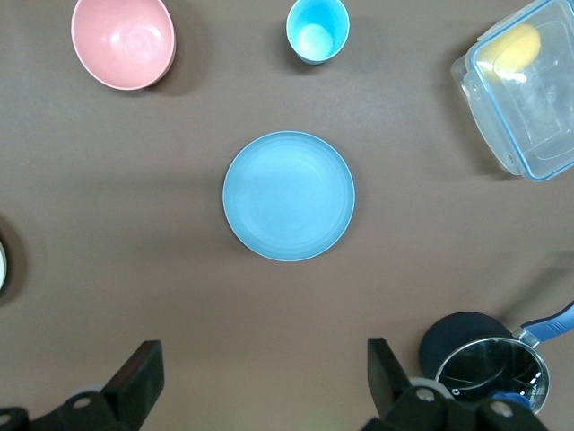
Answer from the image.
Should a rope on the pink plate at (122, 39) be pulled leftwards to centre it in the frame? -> no
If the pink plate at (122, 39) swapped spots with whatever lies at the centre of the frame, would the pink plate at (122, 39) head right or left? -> right
